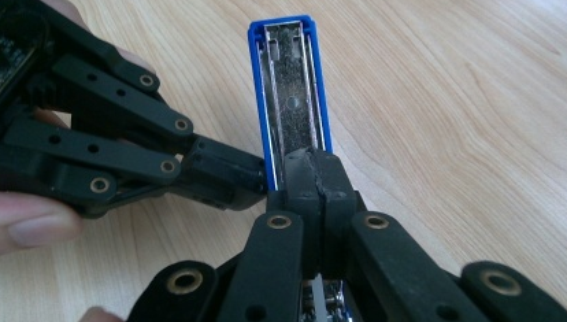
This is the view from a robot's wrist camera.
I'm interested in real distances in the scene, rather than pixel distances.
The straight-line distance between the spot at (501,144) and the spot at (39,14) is 8.6 in.
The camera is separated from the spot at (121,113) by 4.2 in.
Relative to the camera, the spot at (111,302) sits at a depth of 5.6 in.
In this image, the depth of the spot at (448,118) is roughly 7.0 in.
